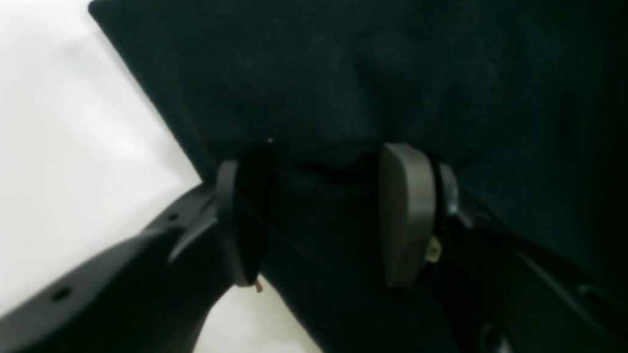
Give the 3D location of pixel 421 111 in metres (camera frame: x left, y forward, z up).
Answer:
(-0.037, 0.114, 0.023)

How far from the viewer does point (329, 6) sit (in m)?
0.108

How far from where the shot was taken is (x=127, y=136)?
0.114 metres

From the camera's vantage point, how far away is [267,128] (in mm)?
111

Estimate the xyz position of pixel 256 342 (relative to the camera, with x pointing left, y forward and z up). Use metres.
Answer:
(0.021, 0.122, -0.061)

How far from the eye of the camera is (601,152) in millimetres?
121

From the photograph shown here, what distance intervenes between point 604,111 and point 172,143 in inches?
6.20

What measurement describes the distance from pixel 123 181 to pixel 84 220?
0.063ft

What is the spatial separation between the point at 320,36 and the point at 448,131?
5.4 cm

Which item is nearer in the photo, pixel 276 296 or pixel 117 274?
pixel 117 274

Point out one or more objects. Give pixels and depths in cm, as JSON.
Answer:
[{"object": "t-shirt", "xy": [424, 55], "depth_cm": 11.2}]

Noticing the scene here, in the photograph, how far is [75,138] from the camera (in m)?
0.114

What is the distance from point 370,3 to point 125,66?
0.081 m

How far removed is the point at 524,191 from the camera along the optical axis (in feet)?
0.393

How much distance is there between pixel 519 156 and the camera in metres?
0.118

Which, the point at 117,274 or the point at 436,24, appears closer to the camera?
the point at 117,274

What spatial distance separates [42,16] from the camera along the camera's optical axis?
109mm
